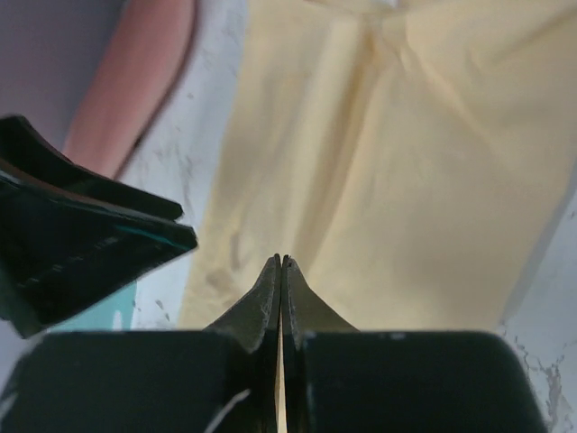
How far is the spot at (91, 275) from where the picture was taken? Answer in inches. 7
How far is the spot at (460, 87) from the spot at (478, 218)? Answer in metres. 0.07
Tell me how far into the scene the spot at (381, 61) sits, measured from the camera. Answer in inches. 9
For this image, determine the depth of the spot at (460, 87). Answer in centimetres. 19
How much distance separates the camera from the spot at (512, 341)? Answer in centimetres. 16
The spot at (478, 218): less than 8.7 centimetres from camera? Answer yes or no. no
